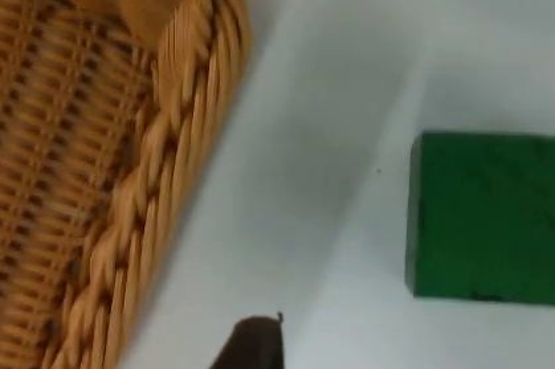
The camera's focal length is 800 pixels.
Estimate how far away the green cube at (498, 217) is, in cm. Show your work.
True span: about 4.9 cm
Endpoints: (494, 301), (503, 133)
Apparent span = sqrt((503 - 494)^2 + (301 - 133)^2) = 168 px
Depth = focal length * true span / apparent span = 800 * 4.9 / 168 = 23.3 cm
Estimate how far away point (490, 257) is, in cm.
23.3
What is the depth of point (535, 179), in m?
0.235
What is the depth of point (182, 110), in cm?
22.4
